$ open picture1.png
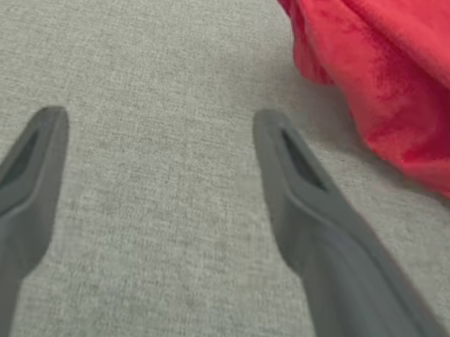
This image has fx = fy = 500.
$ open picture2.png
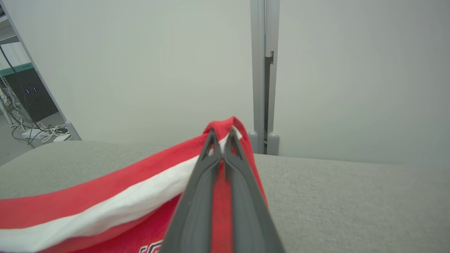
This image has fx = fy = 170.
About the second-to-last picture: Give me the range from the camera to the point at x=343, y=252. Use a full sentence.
The point at x=343, y=252 is at a depth of 75 mm.
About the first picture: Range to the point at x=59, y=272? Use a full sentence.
From where the picture was taken, the point at x=59, y=272 is about 165 mm away.
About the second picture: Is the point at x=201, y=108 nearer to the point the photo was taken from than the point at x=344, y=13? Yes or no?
no
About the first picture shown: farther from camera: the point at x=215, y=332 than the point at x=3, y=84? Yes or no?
no
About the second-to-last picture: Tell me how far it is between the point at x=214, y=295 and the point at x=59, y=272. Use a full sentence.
The 3D distance between the point at x=214, y=295 and the point at x=59, y=272 comes to 51 mm.
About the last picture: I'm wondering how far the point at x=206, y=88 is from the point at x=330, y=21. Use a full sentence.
As the crow flies, the point at x=330, y=21 to the point at x=206, y=88 is 379 mm.
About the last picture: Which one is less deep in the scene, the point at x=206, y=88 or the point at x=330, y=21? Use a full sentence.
Of the point at x=206, y=88 and the point at x=330, y=21, the lower depth value goes to the point at x=330, y=21.
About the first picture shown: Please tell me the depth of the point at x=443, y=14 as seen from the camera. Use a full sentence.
The image puts the point at x=443, y=14 at a depth of 196 mm.
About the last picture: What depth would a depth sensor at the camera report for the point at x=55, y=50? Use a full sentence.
The distance from the camera to the point at x=55, y=50 is 647 mm.
